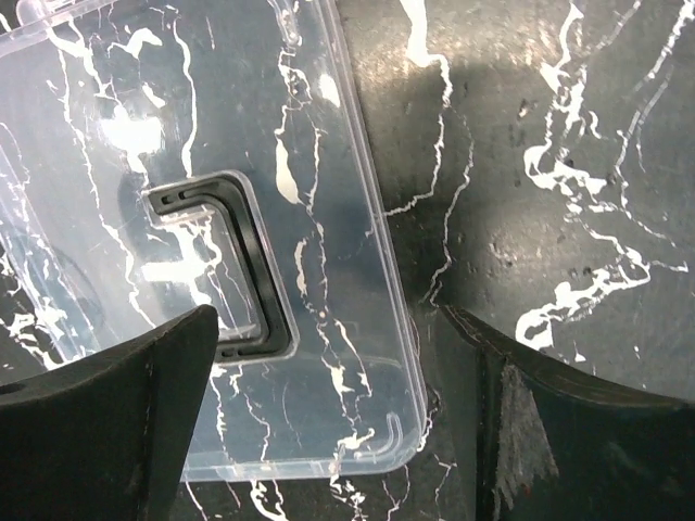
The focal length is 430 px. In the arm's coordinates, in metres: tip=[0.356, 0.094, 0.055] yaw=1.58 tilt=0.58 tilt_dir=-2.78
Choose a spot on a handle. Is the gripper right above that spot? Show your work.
Handle: at (220, 190)
Going straight down, the gripper lands at: (348, 271)
Gap right in the image ≈ -0.048 m
Gap up in the image ≈ 0.036 m
Image right, in the arm's axes = (cos(yaw), sin(yaw)) = (cos(1.58), sin(1.58)) = (-0.009, 1.000)
Image up, in the arm's axes = (-sin(yaw), cos(yaw)) = (-1.000, -0.009)
Move = gap right × image right + gap up × image up = -0.048 × (-0.009, 1.000) + 0.036 × (-1.000, -0.009) = (-0.036, -0.048) m
New position = tip + move = (0.356, 0.094) + (-0.036, -0.048) = (0.320, 0.046) m
Distance to move = √((-0.036)² + (-0.048)²) = 0.060 m
Lined up (within 0.02 m)? 0.060 ≥ 0.02, so no
